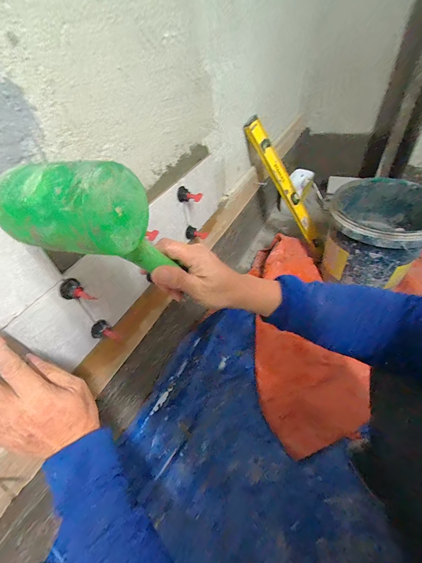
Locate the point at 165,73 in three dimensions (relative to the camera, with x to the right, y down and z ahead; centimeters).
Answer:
(-7.7, -35.0, 43.7)

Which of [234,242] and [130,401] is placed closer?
[130,401]

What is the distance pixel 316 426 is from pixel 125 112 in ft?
2.575

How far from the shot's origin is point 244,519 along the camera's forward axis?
1.937 feet

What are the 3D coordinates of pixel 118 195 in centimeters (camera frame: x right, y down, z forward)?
(-5.9, -5.5, 16.5)

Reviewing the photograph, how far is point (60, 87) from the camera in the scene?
0.311m

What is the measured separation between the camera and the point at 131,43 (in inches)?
14.55

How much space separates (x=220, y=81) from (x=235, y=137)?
18.8cm

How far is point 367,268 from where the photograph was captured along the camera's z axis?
0.829 m

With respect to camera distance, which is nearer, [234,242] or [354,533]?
[354,533]

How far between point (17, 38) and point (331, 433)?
879 mm

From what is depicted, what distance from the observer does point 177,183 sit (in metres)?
0.538

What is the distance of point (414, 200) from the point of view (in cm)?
84.1

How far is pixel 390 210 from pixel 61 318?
105.0 centimetres

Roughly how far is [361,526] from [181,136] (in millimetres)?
890

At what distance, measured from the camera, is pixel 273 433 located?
2.221ft

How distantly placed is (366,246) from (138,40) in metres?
0.735

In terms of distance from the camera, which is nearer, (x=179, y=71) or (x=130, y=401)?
(x=179, y=71)

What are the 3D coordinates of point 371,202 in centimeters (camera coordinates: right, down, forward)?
(56.9, -28.1, 92.1)

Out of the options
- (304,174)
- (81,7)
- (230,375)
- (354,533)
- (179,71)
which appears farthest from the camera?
(304,174)

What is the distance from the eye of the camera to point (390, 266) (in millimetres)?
792

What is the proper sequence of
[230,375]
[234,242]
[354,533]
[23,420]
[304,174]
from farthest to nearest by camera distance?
[304,174]
[234,242]
[230,375]
[354,533]
[23,420]

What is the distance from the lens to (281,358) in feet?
2.570
